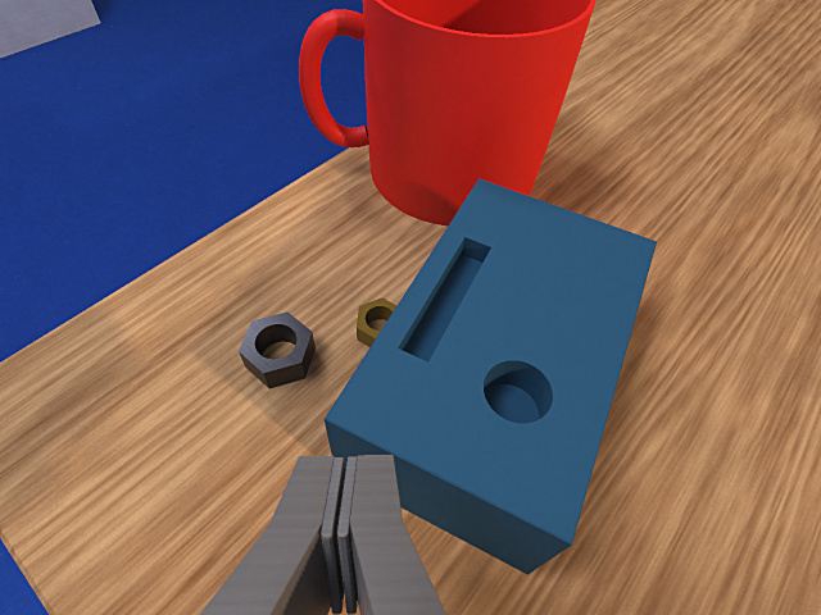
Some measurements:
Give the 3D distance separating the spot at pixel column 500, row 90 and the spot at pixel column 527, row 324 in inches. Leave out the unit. 4
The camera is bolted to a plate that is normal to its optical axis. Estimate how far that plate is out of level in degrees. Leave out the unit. 36
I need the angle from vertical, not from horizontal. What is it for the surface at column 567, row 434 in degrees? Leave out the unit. 90
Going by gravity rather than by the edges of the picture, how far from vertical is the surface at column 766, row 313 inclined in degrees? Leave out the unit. 90
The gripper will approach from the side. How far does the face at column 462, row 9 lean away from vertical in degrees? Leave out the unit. 1
